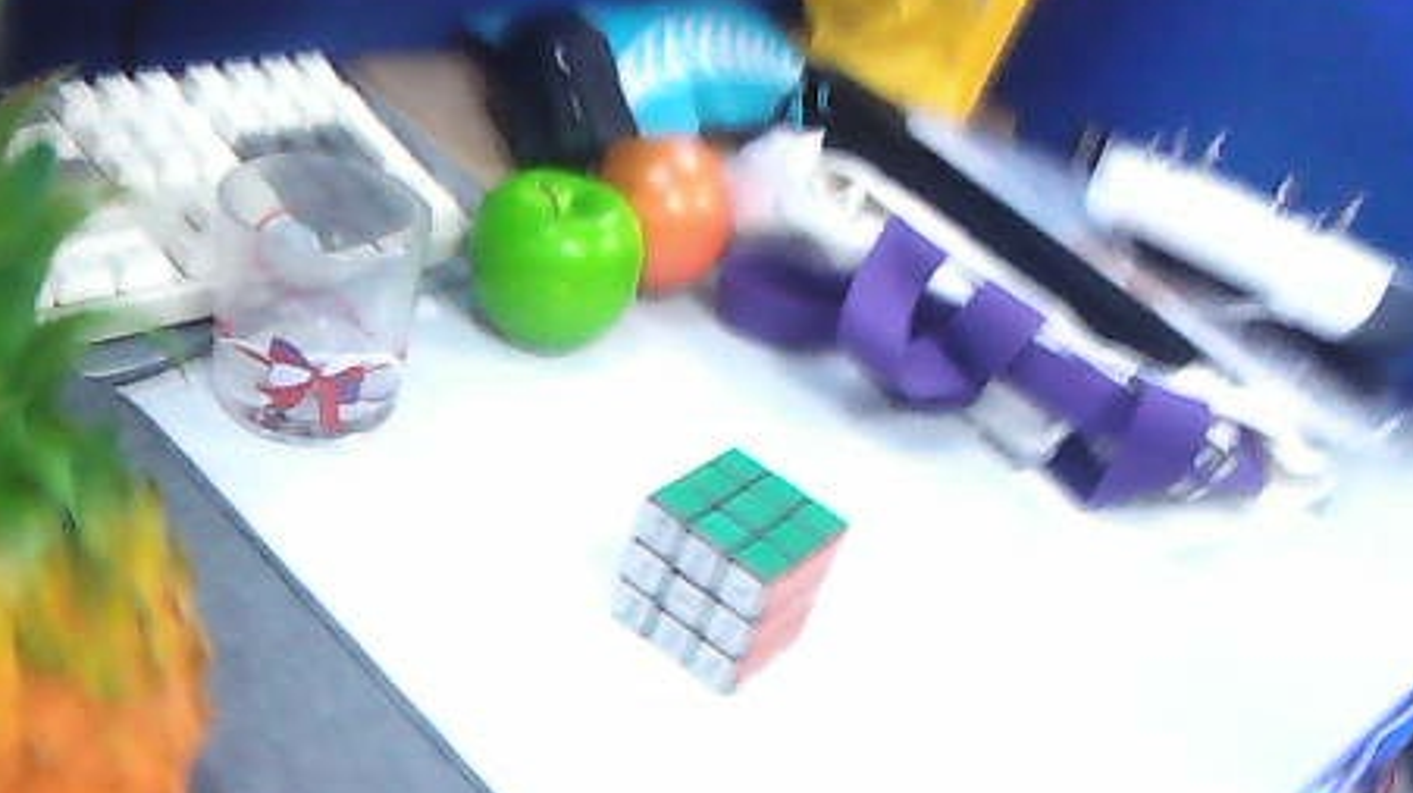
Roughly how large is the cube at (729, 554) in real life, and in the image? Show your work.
Actual size ≈ 7.6 cm
Opposite edges: (664, 650), (781, 479)
Apparent size = √((781 − 664)² + (650 − 479)²) = 207 px
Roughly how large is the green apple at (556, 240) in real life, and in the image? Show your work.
Actual size ≈ 8.1 cm
Opposite edges: (556, 170), (556, 349)
Apparent size = 349 − 170 = 179 px
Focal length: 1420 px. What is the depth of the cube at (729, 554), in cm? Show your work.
Depth = focal length × actual size ÷ apparent size = 1420 × 7.6 ÷ 207 = 52.1 cm
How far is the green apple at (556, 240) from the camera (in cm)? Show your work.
Depth = focal length × actual size ÷ apparent size = 1420 × 8.1 ÷ 179 = 64.3 cm
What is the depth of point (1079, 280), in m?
0.718
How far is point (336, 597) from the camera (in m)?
0.506
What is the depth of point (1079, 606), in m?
0.612
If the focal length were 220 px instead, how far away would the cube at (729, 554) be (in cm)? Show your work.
Depth = focal length × actual size ÷ apparent size = 220 × 7.6 ÷ 207 = 8.1 cm
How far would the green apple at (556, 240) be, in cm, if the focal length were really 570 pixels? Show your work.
Depth = focal length × actual size ÷ apparent size = 570 × 8.1 ÷ 179 = 25.8 cm
